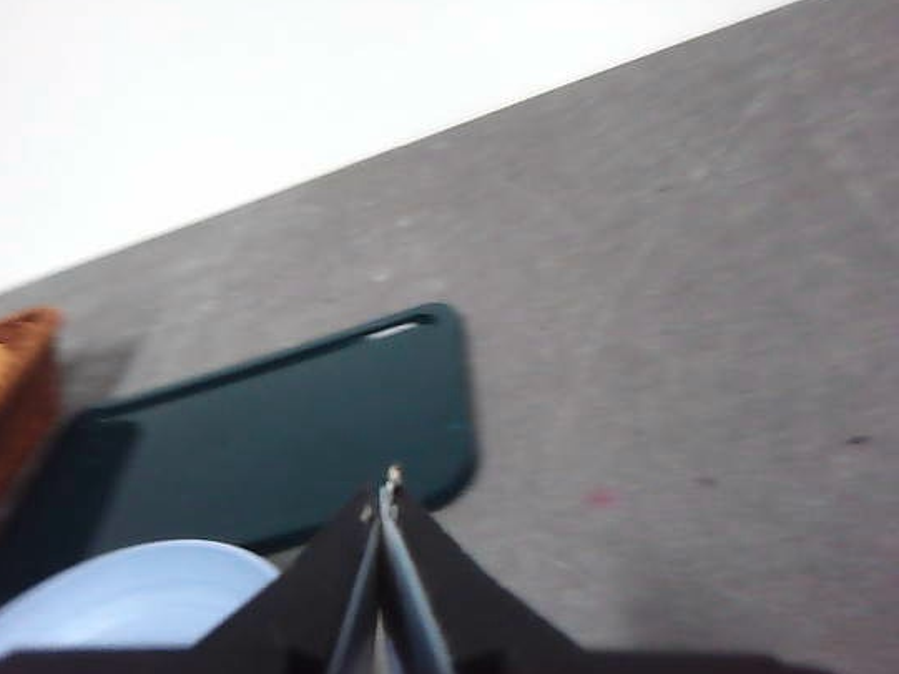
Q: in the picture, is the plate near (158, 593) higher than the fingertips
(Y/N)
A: N.
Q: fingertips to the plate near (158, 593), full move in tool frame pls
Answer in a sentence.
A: Measured from the fingertips in the tool frame, the plate near (158, 593) lies 9.1 centimetres left, 12.9 centimetres down and 13.8 centimetres forward.
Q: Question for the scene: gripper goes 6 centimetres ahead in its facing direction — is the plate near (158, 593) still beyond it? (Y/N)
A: Y
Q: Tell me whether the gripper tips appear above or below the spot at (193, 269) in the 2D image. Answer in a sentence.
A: The gripper tips appear below the spot at (193, 269) in the 2D image.
